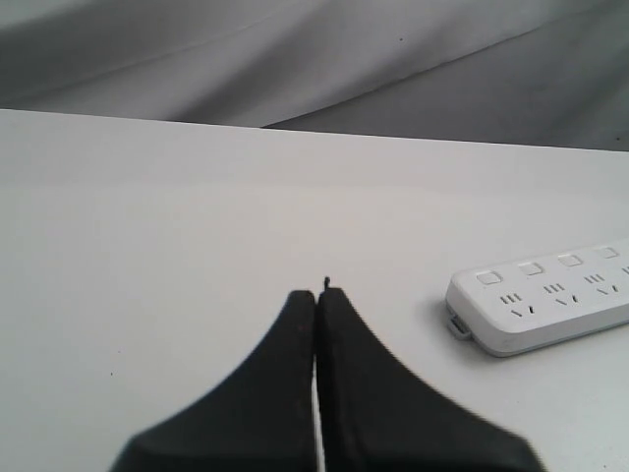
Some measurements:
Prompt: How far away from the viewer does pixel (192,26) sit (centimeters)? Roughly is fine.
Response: 79cm

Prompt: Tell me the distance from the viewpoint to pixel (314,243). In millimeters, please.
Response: 443mm

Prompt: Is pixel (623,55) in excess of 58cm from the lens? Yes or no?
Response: Yes

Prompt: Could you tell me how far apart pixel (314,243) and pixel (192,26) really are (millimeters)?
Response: 521mm

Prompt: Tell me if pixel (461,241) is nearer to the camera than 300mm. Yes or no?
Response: No

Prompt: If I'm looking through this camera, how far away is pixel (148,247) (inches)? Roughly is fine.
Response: 17in

